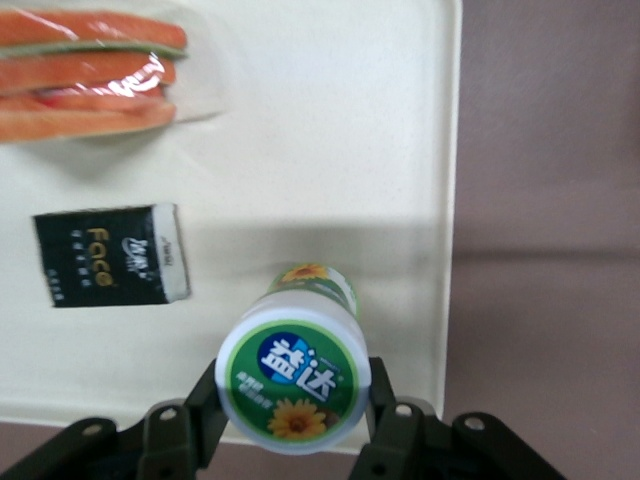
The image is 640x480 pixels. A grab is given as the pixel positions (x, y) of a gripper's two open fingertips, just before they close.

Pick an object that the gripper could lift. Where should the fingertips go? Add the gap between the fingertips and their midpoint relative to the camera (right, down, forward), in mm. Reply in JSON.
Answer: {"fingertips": [[90, 183], [148, 315]], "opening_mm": 84, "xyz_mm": [-121, 6, 226]}

